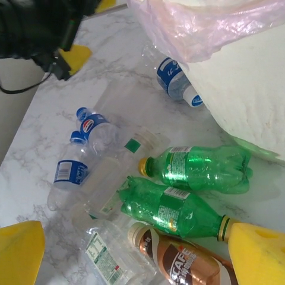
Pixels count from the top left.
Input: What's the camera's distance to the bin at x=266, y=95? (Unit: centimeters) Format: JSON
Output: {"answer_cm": 16.7}
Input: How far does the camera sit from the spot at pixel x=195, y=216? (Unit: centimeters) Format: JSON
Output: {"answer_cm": 28.0}
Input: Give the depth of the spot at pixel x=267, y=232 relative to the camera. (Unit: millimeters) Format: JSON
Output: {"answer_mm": 82}
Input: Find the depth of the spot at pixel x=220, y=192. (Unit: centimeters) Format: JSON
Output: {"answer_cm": 29.7}
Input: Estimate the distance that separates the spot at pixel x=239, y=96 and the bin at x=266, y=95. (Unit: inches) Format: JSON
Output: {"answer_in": 0.8}
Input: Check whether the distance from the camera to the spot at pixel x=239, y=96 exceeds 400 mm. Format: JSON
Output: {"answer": false}
